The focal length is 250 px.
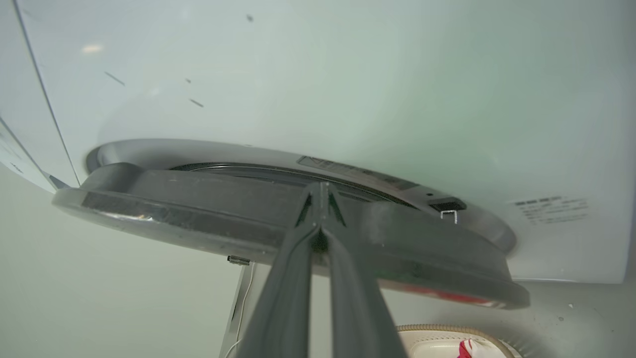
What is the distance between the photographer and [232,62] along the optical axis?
0.10 metres

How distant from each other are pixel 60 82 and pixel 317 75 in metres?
0.14

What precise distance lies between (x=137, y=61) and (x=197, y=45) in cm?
3.5

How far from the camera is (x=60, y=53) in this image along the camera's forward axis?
10.8 centimetres

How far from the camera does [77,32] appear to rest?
9.6 centimetres

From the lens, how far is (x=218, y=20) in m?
0.08

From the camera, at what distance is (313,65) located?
93 millimetres

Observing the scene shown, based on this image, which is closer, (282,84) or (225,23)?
(225,23)

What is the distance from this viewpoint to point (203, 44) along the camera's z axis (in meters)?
0.09

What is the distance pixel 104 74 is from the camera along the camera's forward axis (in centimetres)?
11.6

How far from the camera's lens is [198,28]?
85 millimetres

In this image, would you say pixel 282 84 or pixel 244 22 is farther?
pixel 282 84

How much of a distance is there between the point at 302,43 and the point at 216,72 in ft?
0.14

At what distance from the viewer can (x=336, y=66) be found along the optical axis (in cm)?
9.2

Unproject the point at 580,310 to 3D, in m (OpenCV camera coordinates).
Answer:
(0.486, 0.244, 0.420)

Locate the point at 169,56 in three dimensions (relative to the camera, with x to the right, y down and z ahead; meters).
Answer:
(-0.060, -0.049, 0.099)

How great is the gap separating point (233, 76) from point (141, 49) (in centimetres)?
3.9

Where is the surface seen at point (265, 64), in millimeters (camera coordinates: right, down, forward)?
(-20, -44, 95)

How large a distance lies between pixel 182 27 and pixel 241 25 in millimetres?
23

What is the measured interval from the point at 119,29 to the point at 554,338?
2.352 feet
